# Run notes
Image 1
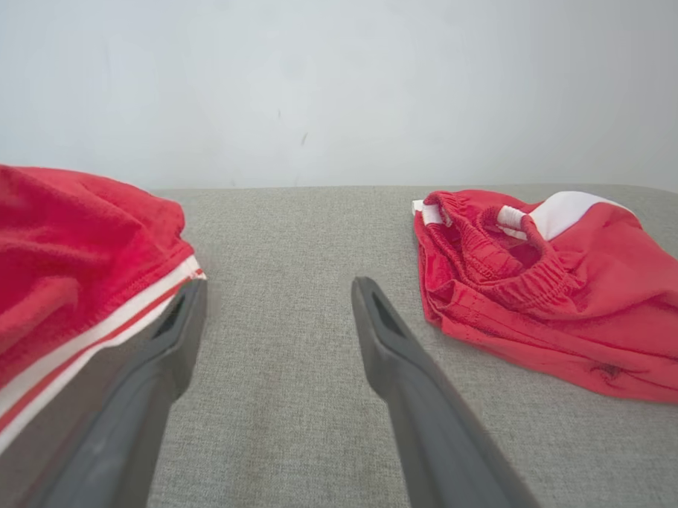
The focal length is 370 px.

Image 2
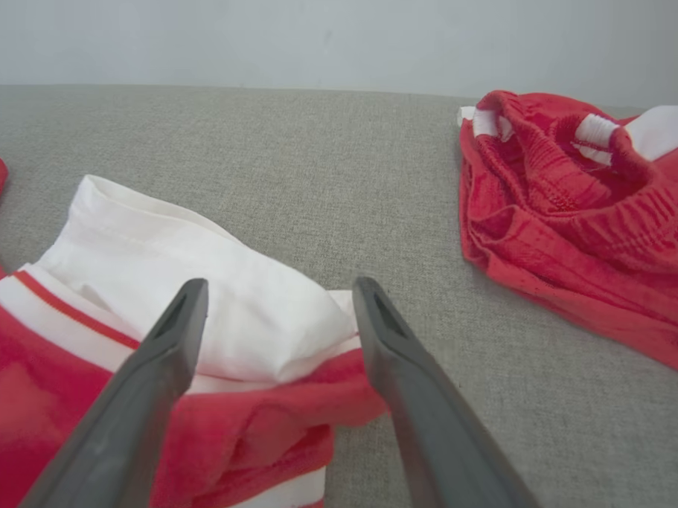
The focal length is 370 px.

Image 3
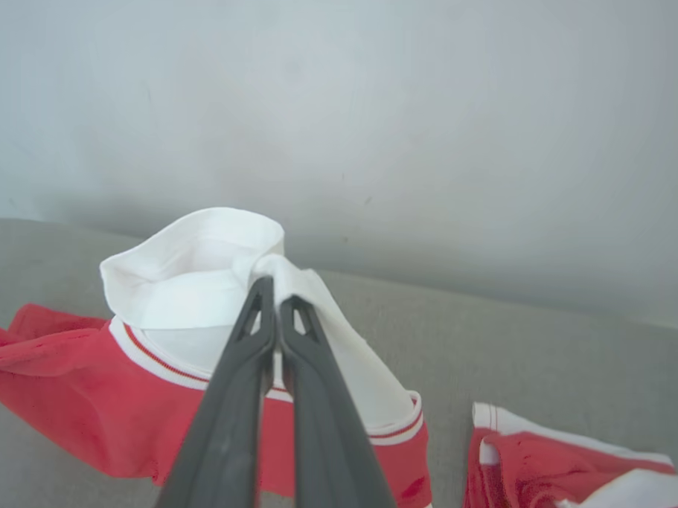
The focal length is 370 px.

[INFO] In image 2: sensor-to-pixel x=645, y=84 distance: 417 mm
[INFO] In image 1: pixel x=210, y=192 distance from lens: 381 mm
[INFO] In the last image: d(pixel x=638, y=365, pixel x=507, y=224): 175 mm
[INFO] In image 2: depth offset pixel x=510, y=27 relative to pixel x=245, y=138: 154 mm
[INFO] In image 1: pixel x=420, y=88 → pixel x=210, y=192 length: 286 mm
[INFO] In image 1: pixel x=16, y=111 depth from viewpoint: 477 mm
